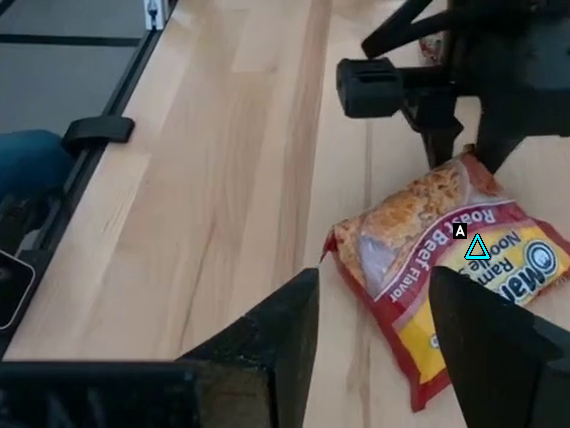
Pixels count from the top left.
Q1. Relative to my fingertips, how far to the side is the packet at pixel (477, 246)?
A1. For the packet at pixel (477, 246): 73 mm right.

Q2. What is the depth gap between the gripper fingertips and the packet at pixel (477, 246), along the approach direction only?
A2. Approximately 111 mm.

